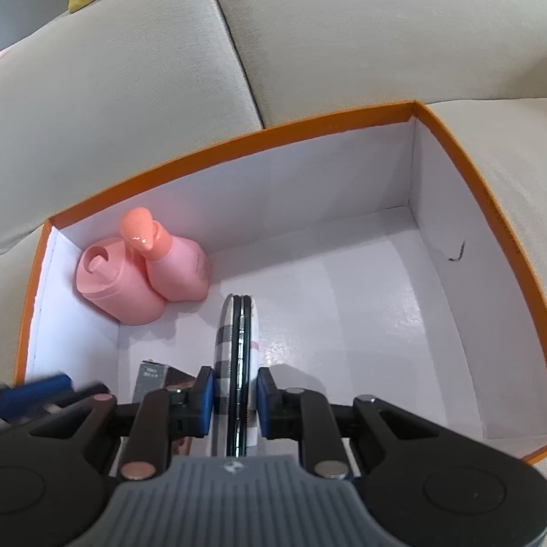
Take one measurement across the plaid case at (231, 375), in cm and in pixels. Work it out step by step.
True span: about 1.6 cm
Opposite edges: (213, 375), (256, 375)
Apparent span = 256 - 213 = 43 px
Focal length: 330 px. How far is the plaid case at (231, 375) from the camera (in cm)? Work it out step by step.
Depth = focal length * true span / apparent span = 330 * 1.6 / 43 = 12.3 cm
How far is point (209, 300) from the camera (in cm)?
28.3
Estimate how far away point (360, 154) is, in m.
0.204
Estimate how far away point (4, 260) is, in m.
0.445
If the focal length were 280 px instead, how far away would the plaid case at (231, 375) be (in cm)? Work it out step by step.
Depth = focal length * true span / apparent span = 280 * 1.6 / 43 = 10.4 cm
